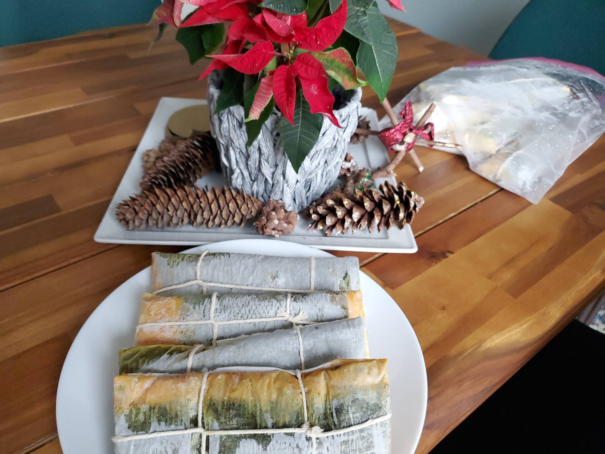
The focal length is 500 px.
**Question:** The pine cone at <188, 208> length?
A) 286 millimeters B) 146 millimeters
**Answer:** B

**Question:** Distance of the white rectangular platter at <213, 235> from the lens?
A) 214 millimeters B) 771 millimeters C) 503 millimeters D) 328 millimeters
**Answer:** C

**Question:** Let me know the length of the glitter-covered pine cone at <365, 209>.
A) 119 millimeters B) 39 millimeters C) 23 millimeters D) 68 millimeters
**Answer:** A

